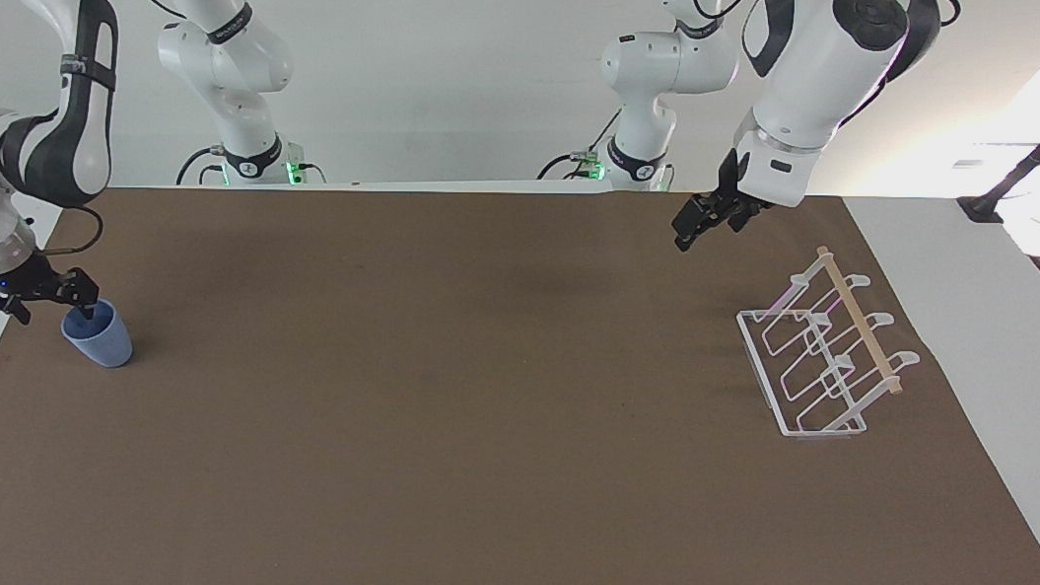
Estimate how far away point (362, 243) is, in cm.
116.4
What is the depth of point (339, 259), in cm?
113.7
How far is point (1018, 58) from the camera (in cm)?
174.5
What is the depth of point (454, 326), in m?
1.053
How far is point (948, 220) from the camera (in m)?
1.244
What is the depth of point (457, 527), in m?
0.857
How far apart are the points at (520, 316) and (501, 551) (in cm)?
40.3
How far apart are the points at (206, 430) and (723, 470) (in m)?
0.784
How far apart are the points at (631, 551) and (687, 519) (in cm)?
9.9
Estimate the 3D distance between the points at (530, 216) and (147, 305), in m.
0.733
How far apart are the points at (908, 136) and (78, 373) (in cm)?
239.4
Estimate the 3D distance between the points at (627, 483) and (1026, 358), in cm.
77.4
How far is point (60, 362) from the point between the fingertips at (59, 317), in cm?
10.6
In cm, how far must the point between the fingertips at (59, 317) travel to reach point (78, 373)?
10.9
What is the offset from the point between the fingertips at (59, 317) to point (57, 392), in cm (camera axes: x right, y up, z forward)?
-2.4, -12.0, 3.4
